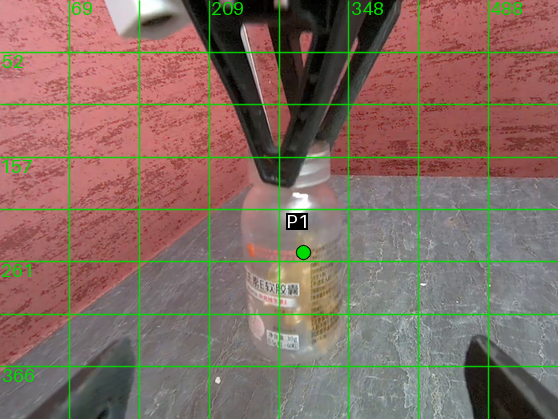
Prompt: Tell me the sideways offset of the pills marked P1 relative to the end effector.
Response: Right: 0.4 centimetres.

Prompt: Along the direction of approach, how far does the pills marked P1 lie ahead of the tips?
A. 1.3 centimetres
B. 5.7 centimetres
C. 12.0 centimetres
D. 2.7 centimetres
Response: B

